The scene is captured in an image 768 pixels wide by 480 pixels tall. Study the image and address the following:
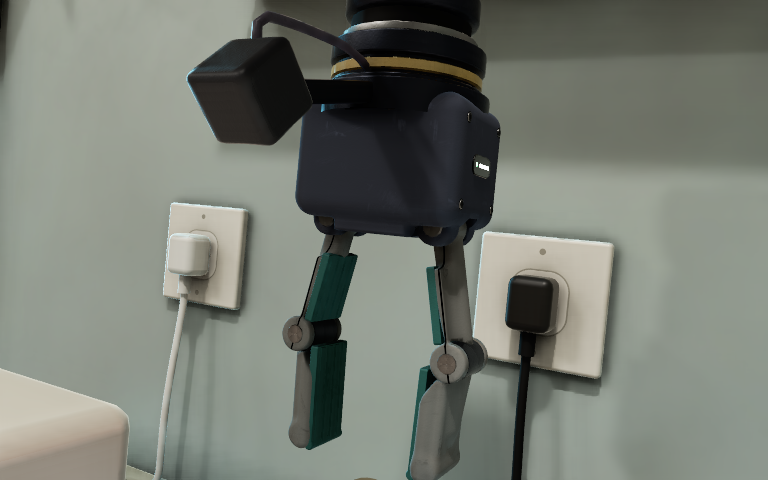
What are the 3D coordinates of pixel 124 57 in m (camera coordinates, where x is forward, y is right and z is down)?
(0.612, -0.247, -0.173)

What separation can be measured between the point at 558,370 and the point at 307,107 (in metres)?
0.277

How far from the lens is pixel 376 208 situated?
24.3 centimetres

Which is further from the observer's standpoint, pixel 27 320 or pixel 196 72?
pixel 27 320

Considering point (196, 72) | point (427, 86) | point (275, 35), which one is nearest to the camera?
point (196, 72)

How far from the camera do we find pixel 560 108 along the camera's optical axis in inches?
16.37

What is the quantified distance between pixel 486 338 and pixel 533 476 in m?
0.093

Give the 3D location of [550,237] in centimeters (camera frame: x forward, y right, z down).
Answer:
(41.0, 10.6, -0.2)

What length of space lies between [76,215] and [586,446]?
0.516 m

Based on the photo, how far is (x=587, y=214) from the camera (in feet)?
1.333

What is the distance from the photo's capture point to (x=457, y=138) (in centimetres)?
23.1

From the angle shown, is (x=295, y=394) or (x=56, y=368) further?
(x=56, y=368)

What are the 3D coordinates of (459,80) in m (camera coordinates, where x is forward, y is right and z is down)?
(0.244, 0.029, -0.061)

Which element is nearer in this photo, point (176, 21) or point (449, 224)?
point (449, 224)

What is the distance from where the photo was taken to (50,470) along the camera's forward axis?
34.6 cm

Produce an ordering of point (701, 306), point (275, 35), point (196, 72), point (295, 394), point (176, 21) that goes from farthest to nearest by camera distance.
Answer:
point (176, 21) > point (275, 35) > point (701, 306) > point (295, 394) > point (196, 72)

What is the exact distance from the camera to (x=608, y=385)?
0.398 metres

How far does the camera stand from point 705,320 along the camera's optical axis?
373 mm

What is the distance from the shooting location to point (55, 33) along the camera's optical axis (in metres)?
0.662

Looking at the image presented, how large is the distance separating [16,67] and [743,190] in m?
0.700

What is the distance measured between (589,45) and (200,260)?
1.104 ft

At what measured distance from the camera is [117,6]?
0.618 m

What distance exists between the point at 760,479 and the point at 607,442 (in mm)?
82
